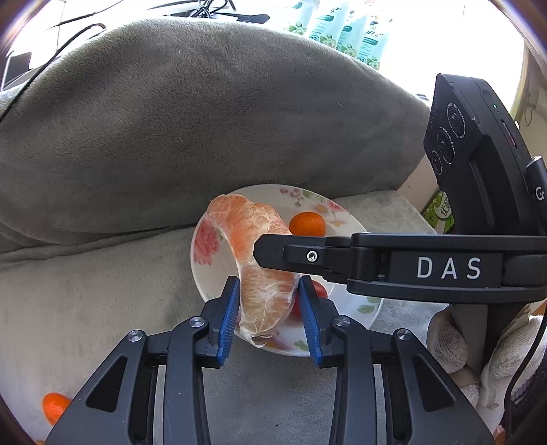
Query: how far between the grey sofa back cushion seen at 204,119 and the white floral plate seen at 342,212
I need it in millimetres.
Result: 171 millimetres
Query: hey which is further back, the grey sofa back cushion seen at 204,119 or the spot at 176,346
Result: the grey sofa back cushion seen at 204,119
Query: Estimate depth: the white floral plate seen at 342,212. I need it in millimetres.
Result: 228 millimetres
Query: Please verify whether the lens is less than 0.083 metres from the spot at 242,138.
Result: no
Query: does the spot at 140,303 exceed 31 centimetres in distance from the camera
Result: no
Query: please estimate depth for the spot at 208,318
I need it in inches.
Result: 3.2 inches
